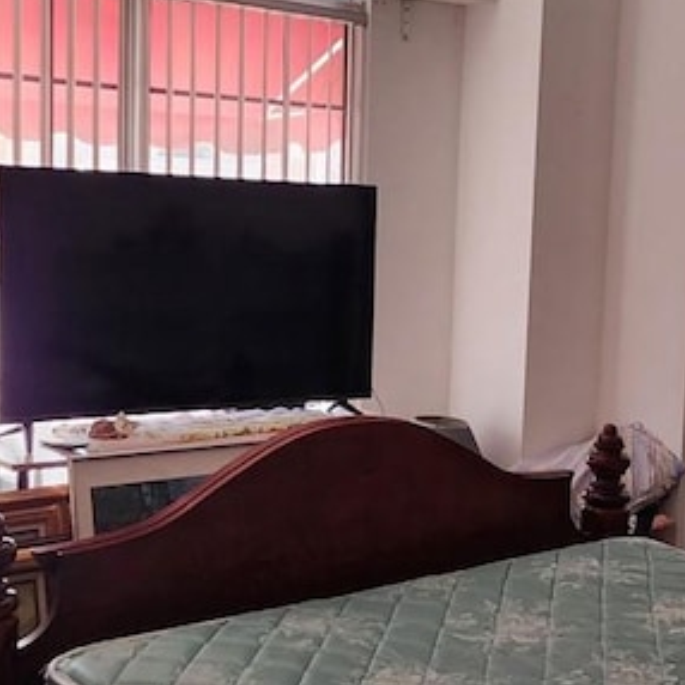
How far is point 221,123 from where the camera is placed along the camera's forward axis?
12.9ft

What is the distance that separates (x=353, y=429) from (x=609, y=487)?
736 millimetres

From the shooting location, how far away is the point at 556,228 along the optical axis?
4.08 m

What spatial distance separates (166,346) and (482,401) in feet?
4.14

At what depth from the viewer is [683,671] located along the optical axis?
2.02 meters

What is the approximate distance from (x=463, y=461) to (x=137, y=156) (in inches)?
63.5

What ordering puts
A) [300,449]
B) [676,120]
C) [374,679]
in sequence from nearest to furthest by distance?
[374,679]
[300,449]
[676,120]

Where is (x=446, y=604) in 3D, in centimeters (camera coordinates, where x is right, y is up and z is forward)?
(20, -49, 234)

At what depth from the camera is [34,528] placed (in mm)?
3074

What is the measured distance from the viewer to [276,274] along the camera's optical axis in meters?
3.58

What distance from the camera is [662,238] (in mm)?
4038

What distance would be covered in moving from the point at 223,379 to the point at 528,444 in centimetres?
113

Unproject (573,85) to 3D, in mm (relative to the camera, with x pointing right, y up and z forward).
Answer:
(766, 855, 4054)

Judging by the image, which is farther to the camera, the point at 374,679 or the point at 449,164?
the point at 449,164

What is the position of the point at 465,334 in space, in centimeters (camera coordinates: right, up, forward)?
(43, 3, 430)

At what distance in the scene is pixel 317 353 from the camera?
146 inches

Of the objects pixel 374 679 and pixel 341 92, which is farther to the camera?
pixel 341 92

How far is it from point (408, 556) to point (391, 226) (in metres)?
1.83

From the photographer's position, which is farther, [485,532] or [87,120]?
[87,120]

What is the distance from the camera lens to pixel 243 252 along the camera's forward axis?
350 centimetres

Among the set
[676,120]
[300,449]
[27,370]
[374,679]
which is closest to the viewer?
[374,679]

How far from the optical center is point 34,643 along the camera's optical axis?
217 cm

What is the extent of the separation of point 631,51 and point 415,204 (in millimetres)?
896
